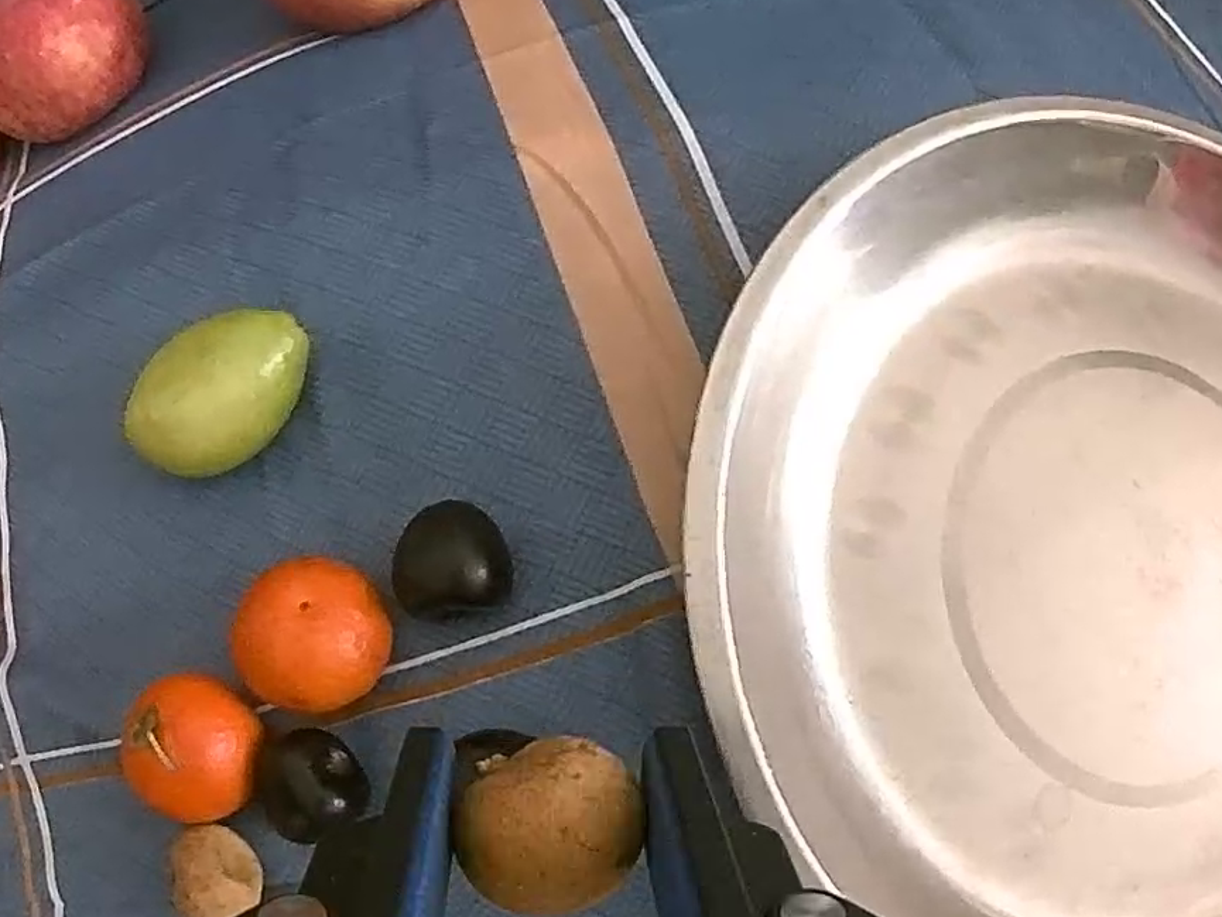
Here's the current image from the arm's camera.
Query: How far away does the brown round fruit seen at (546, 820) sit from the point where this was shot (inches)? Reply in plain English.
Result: Measured from the camera, the brown round fruit seen at (546, 820) is 4.1 inches away.
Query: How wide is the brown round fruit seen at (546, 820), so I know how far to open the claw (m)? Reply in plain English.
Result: To grasp the brown round fruit seen at (546, 820), the gripper must open about 0.025 metres.
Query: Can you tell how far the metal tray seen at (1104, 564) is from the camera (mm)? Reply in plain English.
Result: The distance from the camera to the metal tray seen at (1104, 564) is 176 millimetres.
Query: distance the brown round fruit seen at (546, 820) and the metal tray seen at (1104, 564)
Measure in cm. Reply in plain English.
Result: The distance of the brown round fruit seen at (546, 820) from the metal tray seen at (1104, 564) is about 15.5 centimetres.
